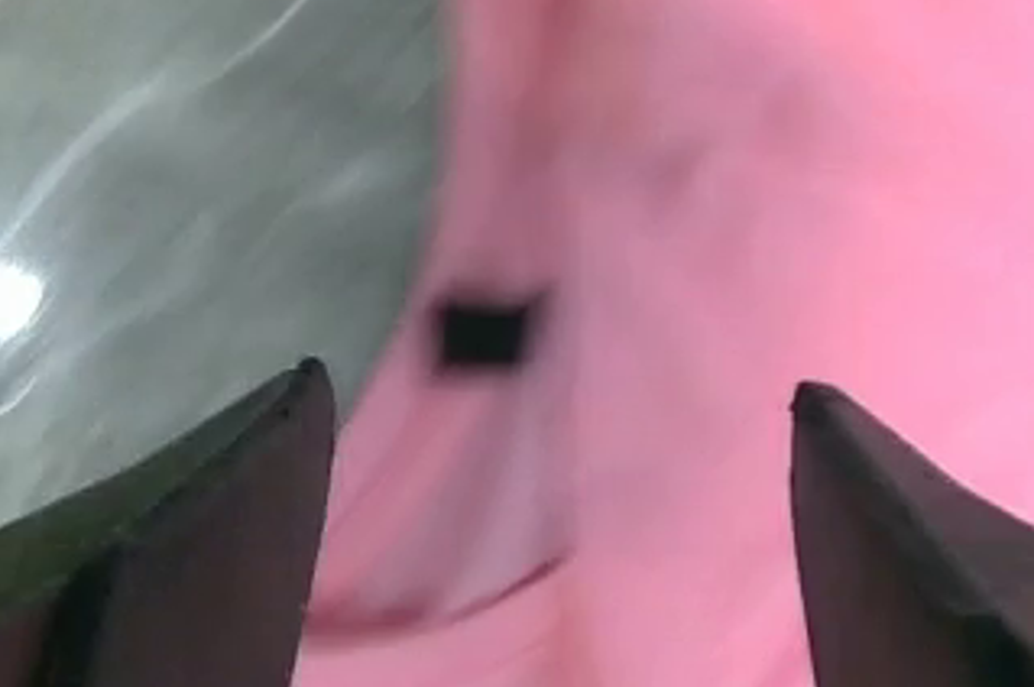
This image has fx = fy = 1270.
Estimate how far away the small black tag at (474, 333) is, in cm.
25.4
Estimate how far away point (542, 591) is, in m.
0.273
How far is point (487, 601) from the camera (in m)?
0.269
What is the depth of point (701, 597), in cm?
28.6
